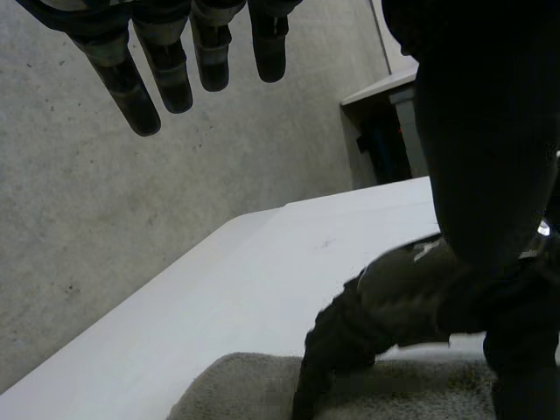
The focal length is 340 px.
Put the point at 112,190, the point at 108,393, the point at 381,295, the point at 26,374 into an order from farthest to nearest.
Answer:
the point at 112,190, the point at 26,374, the point at 108,393, the point at 381,295

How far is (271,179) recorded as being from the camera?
3.674ft

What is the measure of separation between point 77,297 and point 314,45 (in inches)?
54.74

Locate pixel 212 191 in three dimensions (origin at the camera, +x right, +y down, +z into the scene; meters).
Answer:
(-0.179, -0.057, 0.899)

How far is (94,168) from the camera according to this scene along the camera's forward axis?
0.653m

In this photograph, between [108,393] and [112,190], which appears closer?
[108,393]

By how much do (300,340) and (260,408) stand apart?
0.349 ft

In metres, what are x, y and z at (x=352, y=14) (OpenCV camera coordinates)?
(0.421, -1.173, 2.013)

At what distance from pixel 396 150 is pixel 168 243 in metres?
1.446

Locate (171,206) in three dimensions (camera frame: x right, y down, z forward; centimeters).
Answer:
(-25.0, -1.6, 78.8)

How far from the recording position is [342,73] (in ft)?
5.783

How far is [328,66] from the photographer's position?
1627 mm

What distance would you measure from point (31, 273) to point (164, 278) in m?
0.222

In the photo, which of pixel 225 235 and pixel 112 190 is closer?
pixel 112 190

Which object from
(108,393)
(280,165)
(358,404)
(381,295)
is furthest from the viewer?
(280,165)

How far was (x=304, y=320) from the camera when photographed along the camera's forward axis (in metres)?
0.378

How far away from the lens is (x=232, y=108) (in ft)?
3.310

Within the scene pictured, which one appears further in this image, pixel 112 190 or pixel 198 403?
pixel 112 190

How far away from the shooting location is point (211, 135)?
0.925m

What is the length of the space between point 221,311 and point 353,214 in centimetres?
28.7

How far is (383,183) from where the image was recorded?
1.947 m

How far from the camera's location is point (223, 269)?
604 millimetres

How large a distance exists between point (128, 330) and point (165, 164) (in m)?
0.396
